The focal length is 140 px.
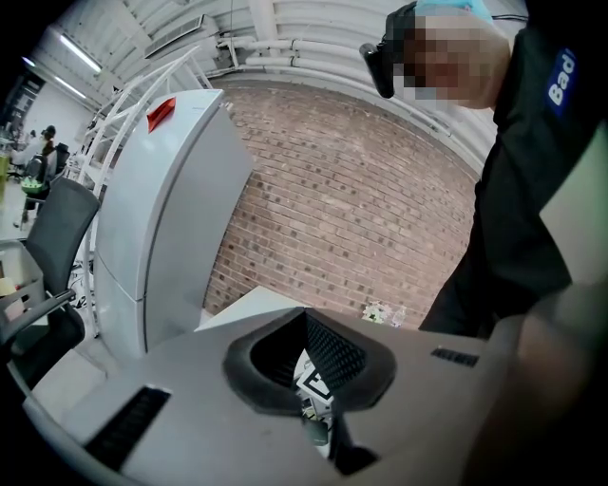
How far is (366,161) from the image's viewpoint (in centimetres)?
93.2

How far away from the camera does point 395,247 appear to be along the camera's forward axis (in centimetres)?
90.9

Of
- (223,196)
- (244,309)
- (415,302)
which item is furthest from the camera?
(415,302)

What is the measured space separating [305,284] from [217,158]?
853 mm

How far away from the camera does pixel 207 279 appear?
83.5cm

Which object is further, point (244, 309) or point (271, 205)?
point (271, 205)

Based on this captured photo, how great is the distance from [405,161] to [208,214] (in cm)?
142.5

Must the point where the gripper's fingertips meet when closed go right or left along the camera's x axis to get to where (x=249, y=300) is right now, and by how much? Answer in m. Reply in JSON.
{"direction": "left", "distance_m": 0.286}

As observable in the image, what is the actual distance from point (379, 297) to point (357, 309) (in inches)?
6.99

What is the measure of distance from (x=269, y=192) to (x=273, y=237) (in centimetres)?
31.4

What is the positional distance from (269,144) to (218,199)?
61.1cm

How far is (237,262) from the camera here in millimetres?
924

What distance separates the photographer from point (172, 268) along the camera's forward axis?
499 mm

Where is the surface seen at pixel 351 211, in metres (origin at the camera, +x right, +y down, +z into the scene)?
(0.312, -0.200, 0.921)

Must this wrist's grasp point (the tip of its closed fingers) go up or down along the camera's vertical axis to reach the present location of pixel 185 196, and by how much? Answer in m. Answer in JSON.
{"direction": "up", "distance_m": 0.231}

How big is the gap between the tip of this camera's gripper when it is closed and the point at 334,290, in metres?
0.866

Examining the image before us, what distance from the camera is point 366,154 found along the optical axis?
935 millimetres

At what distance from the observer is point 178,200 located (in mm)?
427

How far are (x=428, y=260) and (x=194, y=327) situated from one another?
1.824 m

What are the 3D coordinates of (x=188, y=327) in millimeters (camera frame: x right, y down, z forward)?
(-777, 580, 722)

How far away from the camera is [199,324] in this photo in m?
0.855

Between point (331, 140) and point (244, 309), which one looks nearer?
point (244, 309)

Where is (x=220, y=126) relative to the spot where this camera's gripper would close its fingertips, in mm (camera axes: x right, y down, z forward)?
(-352, -527, 339)

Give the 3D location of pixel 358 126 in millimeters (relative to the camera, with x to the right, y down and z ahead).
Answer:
(443, -936, 946)

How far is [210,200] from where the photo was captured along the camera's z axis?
616mm

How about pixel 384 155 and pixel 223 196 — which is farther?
pixel 384 155

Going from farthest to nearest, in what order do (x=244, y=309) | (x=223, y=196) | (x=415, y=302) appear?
1. (x=415, y=302)
2. (x=223, y=196)
3. (x=244, y=309)
